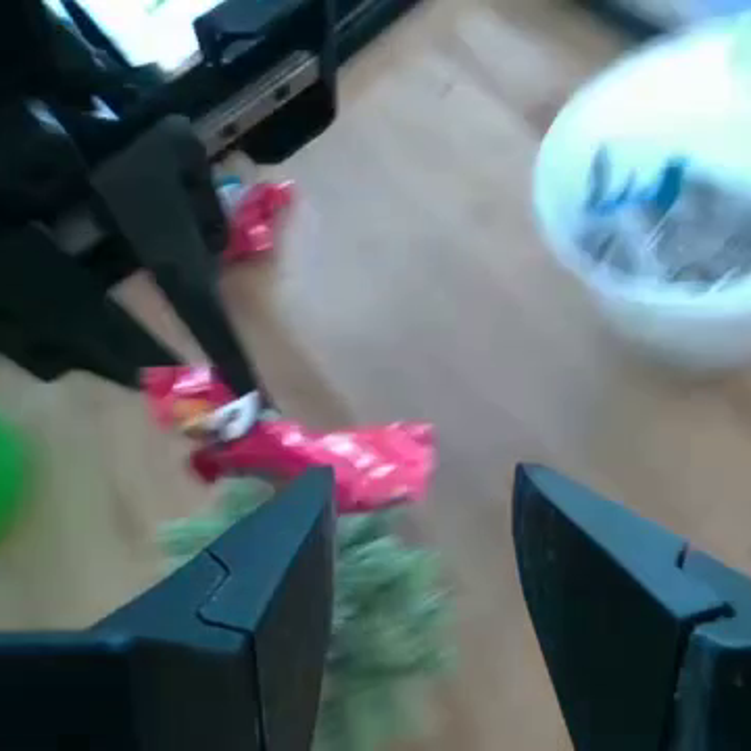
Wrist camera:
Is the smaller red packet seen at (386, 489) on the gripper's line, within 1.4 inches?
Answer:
Yes.
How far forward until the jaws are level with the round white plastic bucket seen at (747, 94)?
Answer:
~10.5 inches.
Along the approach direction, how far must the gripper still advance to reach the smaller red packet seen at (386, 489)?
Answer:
~1.1 inches.
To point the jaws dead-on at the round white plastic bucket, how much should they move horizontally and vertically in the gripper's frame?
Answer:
7.0 inches to the right, then 2.7 inches up.
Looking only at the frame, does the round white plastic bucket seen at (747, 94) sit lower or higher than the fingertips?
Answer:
Higher.
